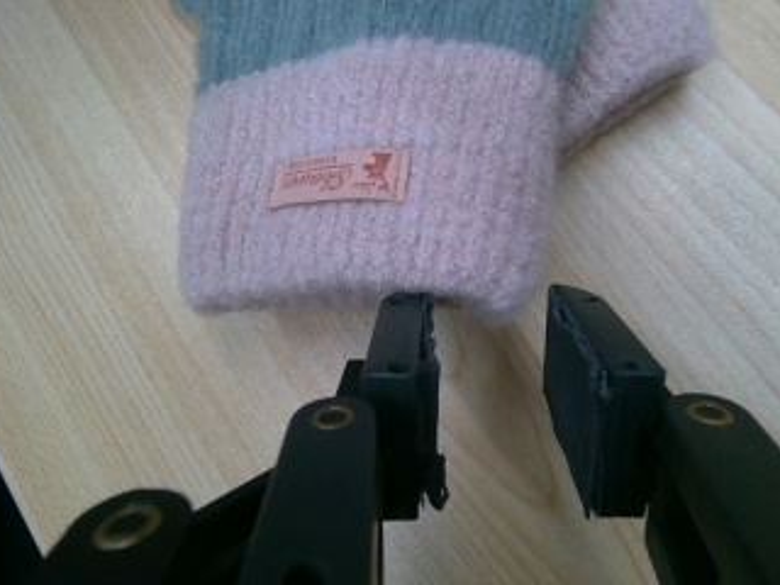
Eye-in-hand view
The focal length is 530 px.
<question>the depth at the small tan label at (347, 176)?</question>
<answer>106 millimetres.</answer>
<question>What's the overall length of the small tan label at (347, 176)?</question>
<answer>28 millimetres.</answer>
